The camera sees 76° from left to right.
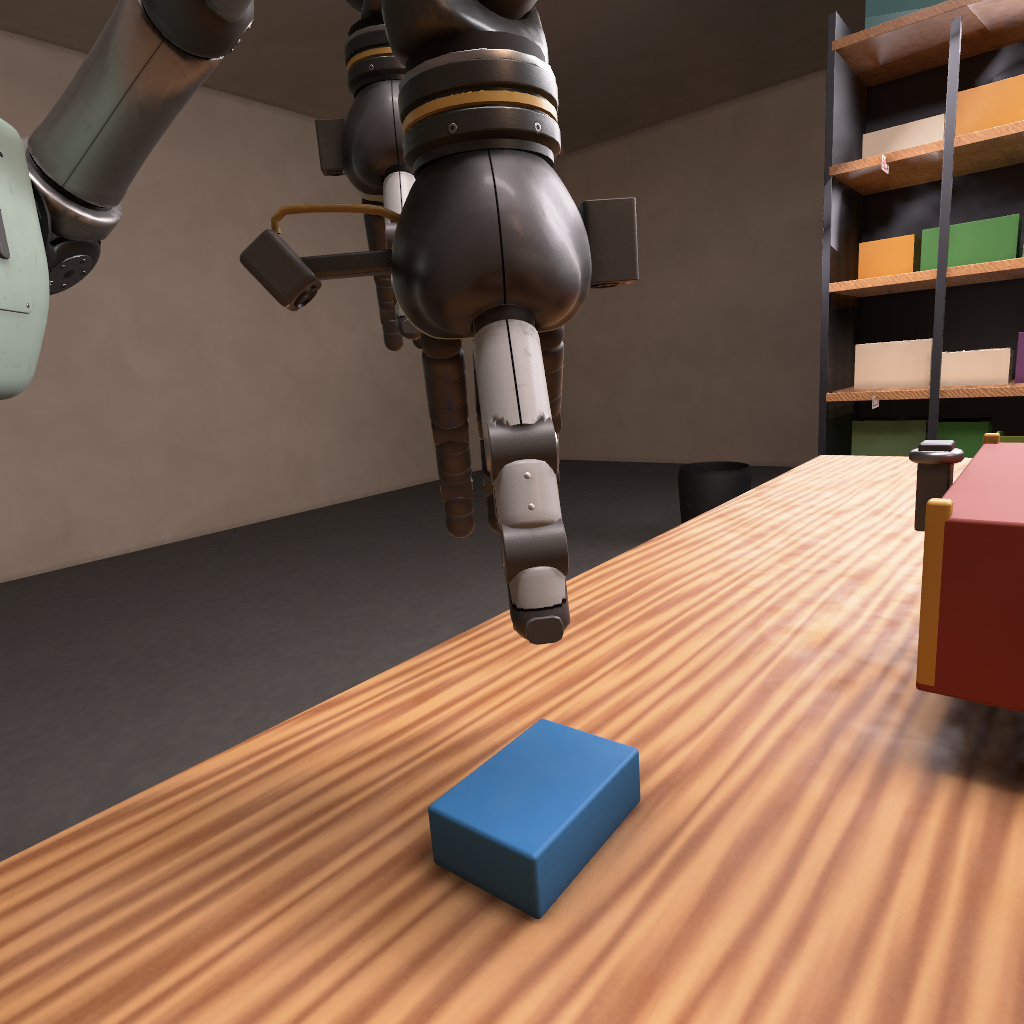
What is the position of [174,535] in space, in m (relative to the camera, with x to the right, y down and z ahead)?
(-2.393, 0.167, 4.664)

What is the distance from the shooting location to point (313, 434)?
17.940 feet

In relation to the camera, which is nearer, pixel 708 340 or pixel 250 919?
pixel 250 919

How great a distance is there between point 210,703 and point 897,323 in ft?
10.612

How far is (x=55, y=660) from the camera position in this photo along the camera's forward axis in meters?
2.651

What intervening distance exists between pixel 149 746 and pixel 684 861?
2077 millimetres

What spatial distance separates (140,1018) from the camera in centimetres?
23.6

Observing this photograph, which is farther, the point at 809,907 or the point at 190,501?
the point at 190,501

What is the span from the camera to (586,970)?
0.242 m

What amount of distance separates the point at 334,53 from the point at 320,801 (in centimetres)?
511.7

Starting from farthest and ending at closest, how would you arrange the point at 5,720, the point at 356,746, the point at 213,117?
the point at 213,117 > the point at 5,720 > the point at 356,746

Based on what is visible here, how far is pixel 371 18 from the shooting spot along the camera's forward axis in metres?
0.408

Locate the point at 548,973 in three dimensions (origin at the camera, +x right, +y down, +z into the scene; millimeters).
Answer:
(13, 170, 242)

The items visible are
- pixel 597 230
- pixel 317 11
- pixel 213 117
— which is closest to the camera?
pixel 597 230

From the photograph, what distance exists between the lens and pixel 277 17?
3803 millimetres

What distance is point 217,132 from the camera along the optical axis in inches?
184.27

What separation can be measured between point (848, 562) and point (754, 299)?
18.662 ft

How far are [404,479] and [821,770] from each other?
605.6 cm

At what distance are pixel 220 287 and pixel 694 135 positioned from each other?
13.775 ft

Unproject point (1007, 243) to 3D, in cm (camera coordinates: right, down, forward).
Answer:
(184.9, -100.2, 245.5)

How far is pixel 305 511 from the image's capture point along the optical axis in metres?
5.451

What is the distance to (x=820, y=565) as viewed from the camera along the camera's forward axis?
26.57 inches
